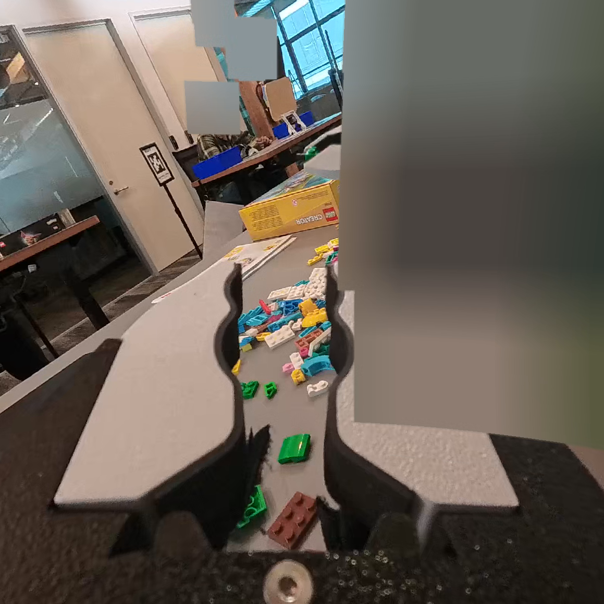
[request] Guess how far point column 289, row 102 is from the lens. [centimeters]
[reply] 289
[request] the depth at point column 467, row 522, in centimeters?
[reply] 6
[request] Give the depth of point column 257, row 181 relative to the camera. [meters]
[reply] 2.89
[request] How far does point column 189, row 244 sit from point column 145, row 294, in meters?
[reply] 1.11
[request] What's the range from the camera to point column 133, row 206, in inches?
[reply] 166
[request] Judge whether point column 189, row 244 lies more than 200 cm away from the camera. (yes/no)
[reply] Yes.
